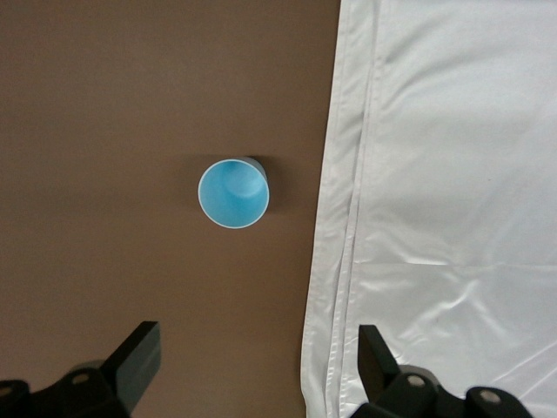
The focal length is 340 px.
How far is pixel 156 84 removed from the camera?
0.40m

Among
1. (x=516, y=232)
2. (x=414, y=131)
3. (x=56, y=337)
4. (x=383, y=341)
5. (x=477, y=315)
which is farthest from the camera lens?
(x=56, y=337)

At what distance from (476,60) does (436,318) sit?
0.34 meters

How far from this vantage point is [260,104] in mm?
406

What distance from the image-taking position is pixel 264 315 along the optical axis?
50.0cm

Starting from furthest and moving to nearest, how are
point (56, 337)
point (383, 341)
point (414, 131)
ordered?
point (56, 337) → point (414, 131) → point (383, 341)

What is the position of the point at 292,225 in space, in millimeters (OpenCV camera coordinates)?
(16, 18, 454)

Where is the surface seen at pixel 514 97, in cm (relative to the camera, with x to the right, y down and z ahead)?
(27.3, -13.5, 39.1)

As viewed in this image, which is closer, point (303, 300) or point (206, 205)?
point (206, 205)

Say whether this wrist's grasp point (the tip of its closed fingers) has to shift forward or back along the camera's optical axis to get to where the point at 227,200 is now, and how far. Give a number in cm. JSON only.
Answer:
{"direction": "forward", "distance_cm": 26.0}

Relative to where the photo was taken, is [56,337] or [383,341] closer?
[383,341]

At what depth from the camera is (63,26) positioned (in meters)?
0.39

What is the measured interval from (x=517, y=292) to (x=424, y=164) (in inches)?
9.33

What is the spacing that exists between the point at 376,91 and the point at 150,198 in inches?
12.47

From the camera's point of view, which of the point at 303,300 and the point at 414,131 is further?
the point at 303,300

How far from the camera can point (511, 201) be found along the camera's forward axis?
0.43m

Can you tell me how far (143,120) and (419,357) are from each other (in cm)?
51.6

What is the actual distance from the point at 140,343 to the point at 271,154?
12.70 inches

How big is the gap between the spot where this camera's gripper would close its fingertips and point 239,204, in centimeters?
28.0

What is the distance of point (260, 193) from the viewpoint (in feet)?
1.43

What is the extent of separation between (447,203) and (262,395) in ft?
1.36

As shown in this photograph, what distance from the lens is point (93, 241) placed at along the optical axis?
0.47 meters

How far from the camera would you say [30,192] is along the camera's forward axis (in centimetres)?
45.1

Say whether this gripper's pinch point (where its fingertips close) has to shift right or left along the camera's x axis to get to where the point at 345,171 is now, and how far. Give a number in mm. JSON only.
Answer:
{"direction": "right", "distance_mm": 92}

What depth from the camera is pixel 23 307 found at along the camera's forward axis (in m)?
0.51

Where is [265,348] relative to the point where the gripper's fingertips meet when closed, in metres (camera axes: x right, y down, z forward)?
(-0.015, 0.147, 0.354)

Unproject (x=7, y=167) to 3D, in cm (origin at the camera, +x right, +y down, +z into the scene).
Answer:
(-36.1, -5.9, 44.1)
